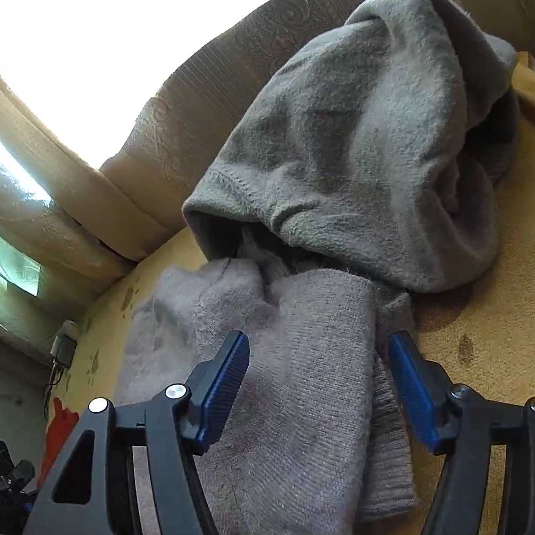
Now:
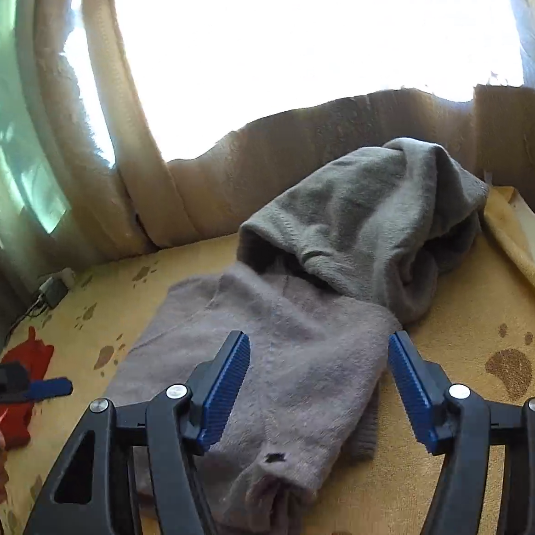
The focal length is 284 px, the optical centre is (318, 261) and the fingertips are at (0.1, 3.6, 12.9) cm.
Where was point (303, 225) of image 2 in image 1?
[264, 173]
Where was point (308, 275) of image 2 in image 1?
[291, 249]
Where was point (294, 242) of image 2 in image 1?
[256, 204]
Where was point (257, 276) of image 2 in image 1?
[230, 266]
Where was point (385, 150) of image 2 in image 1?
[347, 27]
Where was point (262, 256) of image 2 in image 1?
[228, 236]
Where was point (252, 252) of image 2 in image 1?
[212, 237]
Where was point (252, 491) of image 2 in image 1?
out of view
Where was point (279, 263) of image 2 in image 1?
[248, 242]
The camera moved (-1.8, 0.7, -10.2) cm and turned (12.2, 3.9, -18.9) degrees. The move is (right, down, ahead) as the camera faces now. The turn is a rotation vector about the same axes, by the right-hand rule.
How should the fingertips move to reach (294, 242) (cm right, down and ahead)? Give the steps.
Match in image 1: (256, 204)
Lens distortion: small
Without the rotation = (256, 204) rotated by (-12.2, -3.9, 18.9) degrees = (250, 244)
Disparity in x = 250 - 294 = -44 px
Pixels from centre = 250 - 318 = -68 px
Depth = (focal length * move right - pixels from centre * move ahead) / disparity = (284 * (-1.8) - (-68) * (-10.2)) / (-44) = (-511.2 - 693.6) / (-44) = -1204.8 / (-44) = 27.4 cm
Right of the camera = (x - centre x) * depth / focal length = (294 - 318) * 27.4 / 284 = -2.3 cm
Down from the camera = (y - centre y) * depth / focal length = (242 - 261) * 27.4 / 284 = -1.8 cm
Offset = (right, down, depth) - fingertips = (-2.3, -1.8, 27.4) - (0.1, 3.6, 12.9) = (-2.4, -5.4, 14.5) cm
Between the fingers? no
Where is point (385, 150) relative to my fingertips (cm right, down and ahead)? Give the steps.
Match in image 1: (347, 27)
Lens distortion: too large to triangulate
Depth: about 26.6 cm
Right of the camera: about 6.8 cm
Down from the camera: about -11.3 cm
Offset = (right, down, depth) - fingertips = (6.8, -11.3, 26.6) - (0.1, 3.6, 12.9) = (6.7, -14.9, 13.7) cm
Between the fingers? no
